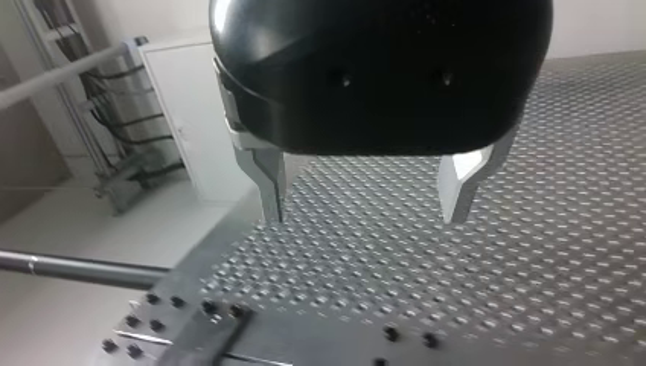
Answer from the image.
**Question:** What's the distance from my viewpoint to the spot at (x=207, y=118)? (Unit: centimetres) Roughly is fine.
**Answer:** 175 cm

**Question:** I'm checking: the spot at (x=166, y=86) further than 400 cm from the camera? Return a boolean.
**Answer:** False

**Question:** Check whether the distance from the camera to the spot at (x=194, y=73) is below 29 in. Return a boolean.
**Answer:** False

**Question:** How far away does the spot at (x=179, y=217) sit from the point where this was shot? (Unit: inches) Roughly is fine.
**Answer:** 80 in

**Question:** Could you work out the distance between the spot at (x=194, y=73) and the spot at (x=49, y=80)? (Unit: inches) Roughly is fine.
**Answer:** 23 in

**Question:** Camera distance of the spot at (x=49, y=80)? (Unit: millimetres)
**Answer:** 1760 mm

